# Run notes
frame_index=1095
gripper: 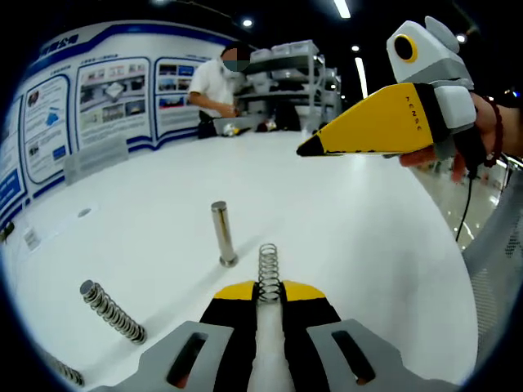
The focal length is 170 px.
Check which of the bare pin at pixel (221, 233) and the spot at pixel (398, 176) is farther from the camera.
The spot at pixel (398, 176).
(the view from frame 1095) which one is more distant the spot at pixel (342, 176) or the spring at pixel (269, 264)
The spot at pixel (342, 176).
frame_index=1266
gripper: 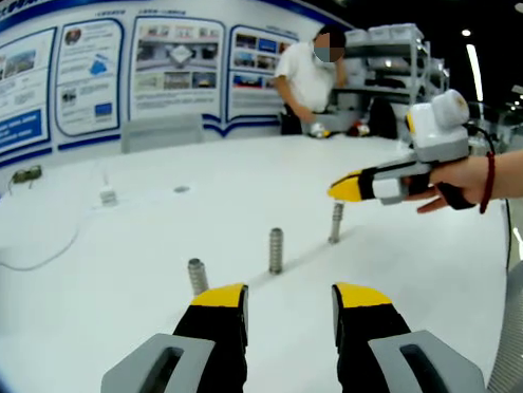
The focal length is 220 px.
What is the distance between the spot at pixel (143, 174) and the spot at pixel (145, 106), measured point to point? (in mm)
1560 mm.
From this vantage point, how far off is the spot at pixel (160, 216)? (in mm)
375 mm.
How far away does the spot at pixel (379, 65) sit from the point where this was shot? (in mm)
3041 mm.
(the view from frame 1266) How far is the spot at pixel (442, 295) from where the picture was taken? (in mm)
180 mm.
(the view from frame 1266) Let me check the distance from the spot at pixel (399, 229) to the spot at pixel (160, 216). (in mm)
415 mm.
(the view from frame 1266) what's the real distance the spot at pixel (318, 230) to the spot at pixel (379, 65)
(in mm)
4079 mm.
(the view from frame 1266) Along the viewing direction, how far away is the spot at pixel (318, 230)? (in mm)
341 mm.
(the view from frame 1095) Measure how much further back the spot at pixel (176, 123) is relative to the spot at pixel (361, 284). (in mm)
1772 mm.
